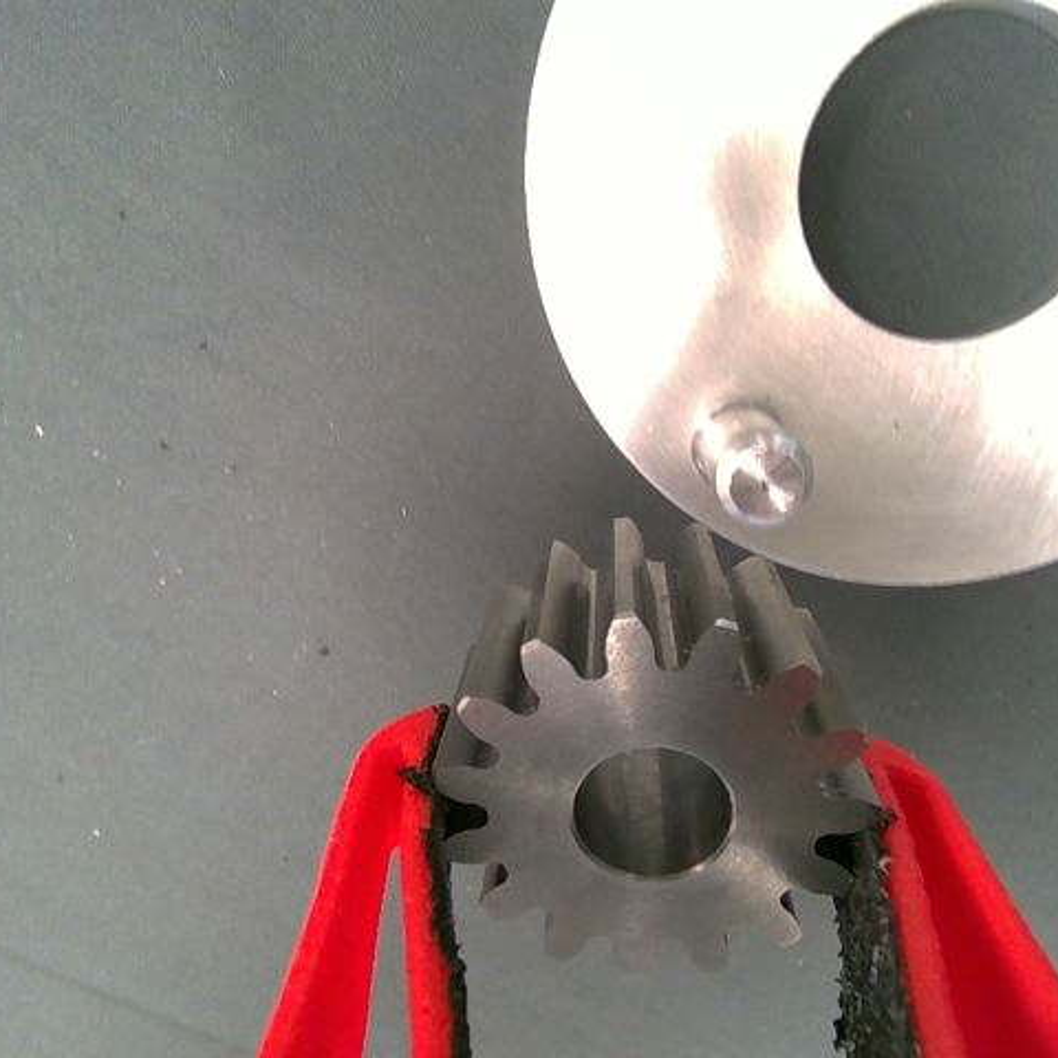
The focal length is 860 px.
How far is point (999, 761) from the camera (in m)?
0.173
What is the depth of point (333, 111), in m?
0.138
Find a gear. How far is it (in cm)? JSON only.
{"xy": [653, 743], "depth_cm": 7.8}
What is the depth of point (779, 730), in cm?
7.7
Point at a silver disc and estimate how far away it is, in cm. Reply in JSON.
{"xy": [990, 452], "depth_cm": 14.6}
